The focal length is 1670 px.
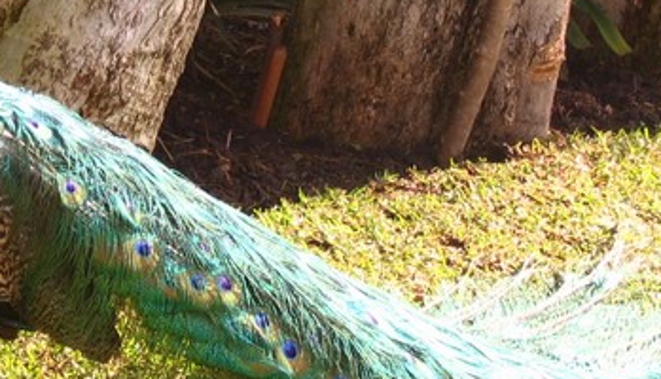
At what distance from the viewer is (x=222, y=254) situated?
137 inches

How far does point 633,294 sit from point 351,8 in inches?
53.7

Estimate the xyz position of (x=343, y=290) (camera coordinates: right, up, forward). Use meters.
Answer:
(0.03, -0.22, 3.66)

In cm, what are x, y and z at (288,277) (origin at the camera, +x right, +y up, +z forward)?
(-9, -19, 354)

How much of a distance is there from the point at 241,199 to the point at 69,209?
1.71 metres

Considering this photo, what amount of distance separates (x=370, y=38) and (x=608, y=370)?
5.80 feet

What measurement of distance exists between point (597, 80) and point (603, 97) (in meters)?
0.13

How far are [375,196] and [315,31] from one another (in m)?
0.61

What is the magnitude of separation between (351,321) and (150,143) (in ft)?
4.49

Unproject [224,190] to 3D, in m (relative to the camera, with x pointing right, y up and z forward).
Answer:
(-0.33, 0.00, 5.11)

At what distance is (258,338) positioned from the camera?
3454mm

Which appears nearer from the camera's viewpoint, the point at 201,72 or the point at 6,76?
the point at 6,76

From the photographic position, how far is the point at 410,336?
3.61m

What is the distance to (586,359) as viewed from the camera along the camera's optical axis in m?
3.96

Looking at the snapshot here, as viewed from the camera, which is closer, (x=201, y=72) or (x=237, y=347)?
(x=237, y=347)

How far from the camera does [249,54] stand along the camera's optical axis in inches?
234

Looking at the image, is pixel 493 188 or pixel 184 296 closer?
pixel 184 296

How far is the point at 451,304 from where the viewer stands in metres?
4.21

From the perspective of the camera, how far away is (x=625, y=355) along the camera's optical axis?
4.03m

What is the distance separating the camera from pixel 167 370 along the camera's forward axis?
351cm

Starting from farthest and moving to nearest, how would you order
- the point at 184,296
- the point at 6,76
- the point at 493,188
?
the point at 493,188 → the point at 6,76 → the point at 184,296

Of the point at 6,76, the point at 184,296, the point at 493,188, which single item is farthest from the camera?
the point at 493,188

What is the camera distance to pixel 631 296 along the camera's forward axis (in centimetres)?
460
